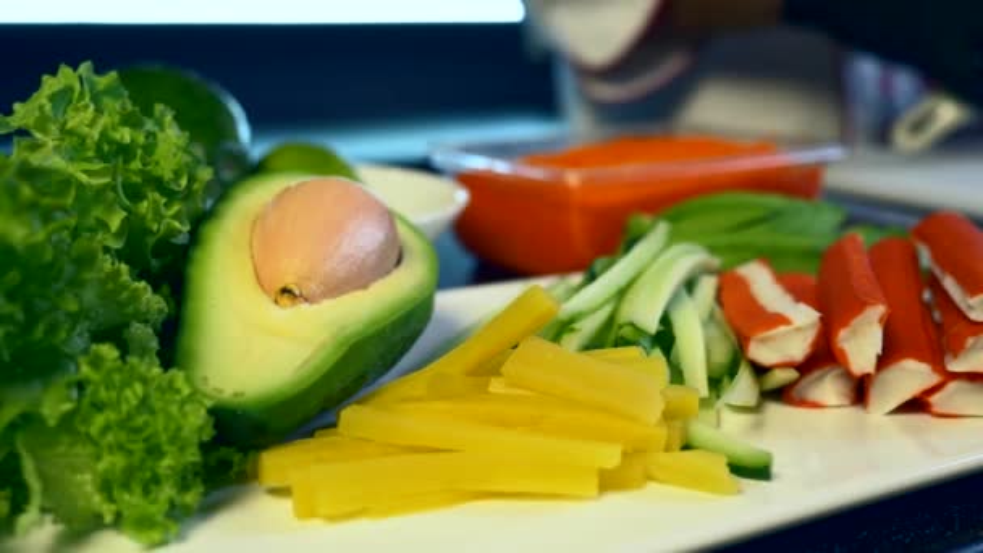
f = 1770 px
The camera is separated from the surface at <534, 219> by 78.0 centimetres.
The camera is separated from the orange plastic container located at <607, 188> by 76.0 centimetres.
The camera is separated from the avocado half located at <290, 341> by 49.7 centimetres.
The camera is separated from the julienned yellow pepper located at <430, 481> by 48.1 centimetres.
